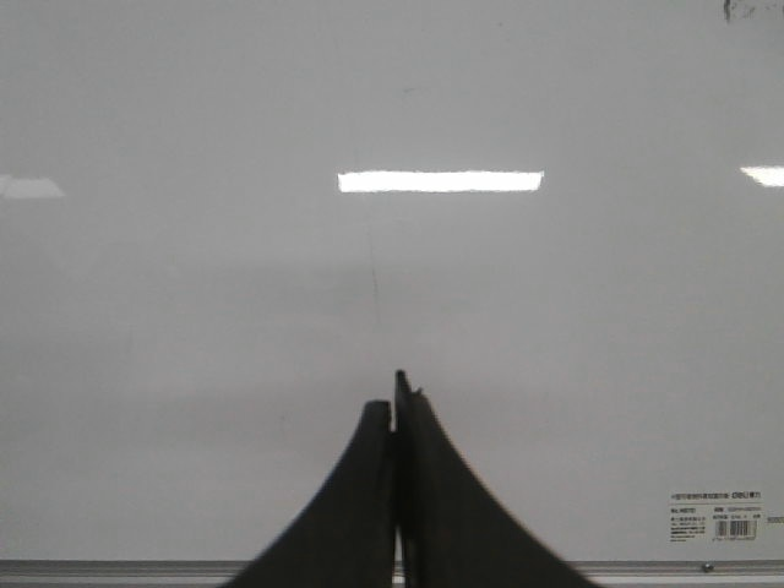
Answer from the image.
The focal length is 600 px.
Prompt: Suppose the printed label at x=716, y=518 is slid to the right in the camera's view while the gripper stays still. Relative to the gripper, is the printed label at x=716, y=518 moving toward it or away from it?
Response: away from it

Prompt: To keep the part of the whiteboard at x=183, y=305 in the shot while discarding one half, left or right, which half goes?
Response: right

